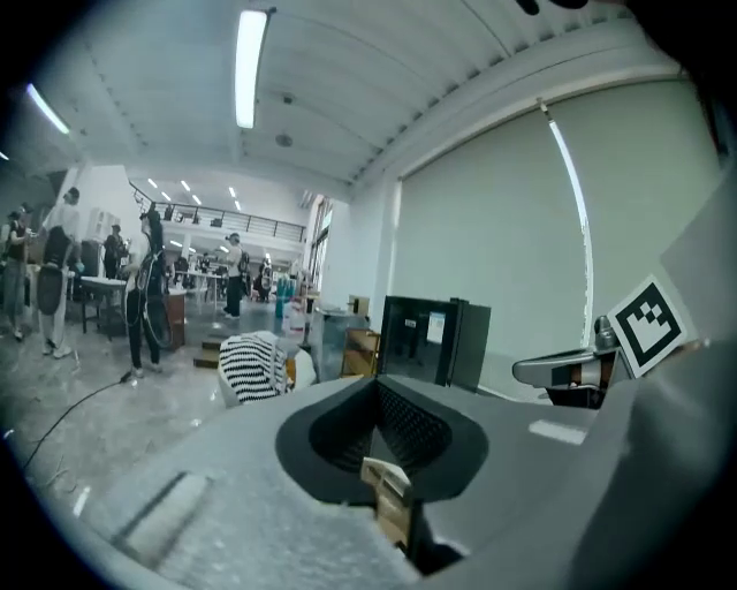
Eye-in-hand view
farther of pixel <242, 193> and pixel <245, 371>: pixel <242, 193>
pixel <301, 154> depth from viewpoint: 207cm
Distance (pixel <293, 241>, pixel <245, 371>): 549cm
